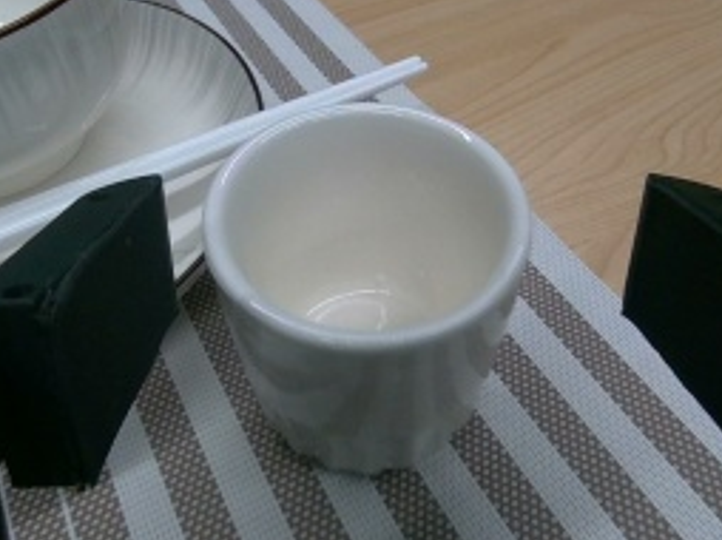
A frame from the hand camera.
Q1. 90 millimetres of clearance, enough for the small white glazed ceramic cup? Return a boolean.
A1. true

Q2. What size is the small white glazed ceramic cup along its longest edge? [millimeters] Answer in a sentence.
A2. My estimate is 85 millimetres.

